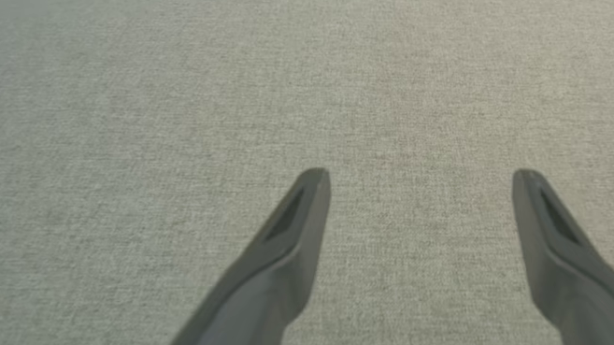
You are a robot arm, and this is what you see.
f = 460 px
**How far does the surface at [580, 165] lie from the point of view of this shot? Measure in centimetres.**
~18.6 centimetres

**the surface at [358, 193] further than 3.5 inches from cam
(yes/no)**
yes

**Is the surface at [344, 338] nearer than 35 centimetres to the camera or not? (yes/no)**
yes

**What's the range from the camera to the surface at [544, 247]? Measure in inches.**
~3.2 inches

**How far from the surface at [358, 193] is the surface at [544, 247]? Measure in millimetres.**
~110 millimetres

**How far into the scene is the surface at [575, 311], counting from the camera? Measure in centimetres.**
~7.1 centimetres

